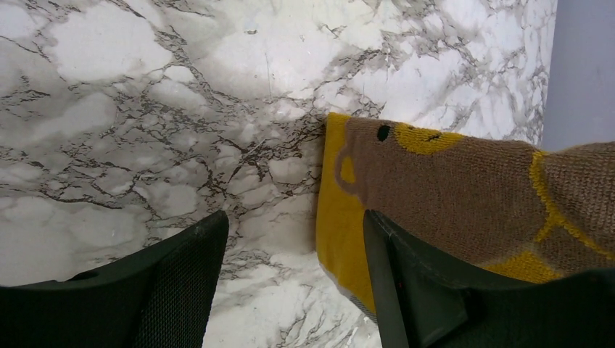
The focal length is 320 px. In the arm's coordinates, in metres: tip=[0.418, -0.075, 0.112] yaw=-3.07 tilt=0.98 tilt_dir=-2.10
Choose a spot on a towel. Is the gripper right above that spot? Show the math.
Towel: pixel (400, 177)
Going straight down, the gripper lands at: (210, 191)
Error right in the image ≈ 0.073 m
Error up in the image ≈ 0.014 m
Image right, in the arm's axes = (cos(yaw), sin(yaw)) = (cos(-3.07), sin(-3.07)) = (-0.997, -0.072)
Image up, in the arm's axes = (-sin(yaw), cos(yaw)) = (0.072, -0.997)
Move = error right · image right + error up · image up = 0.073 · (-0.997, -0.072) + 0.014 · (0.072, -0.997) = (-0.072, -0.019) m
New position = tip + move = (0.418, -0.075) + (-0.072, -0.019) = (0.346, -0.094) m
Length of the move = √((-0.072)² + (-0.019)²) = 0.074 m
Lined up (within 0.02 m)? 0.074 ≥ 0.02, so no
